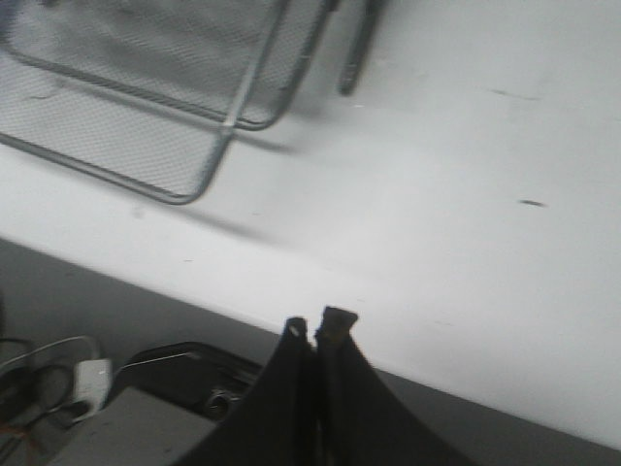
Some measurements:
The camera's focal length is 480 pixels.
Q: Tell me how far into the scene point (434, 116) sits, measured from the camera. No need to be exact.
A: 345mm.
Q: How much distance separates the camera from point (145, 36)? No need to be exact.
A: 383mm.
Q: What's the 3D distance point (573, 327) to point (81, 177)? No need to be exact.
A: 374mm.
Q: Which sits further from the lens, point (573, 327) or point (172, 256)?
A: Point (172, 256).
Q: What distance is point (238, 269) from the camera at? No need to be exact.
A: 352mm.
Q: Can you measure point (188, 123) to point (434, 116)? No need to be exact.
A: 187mm.
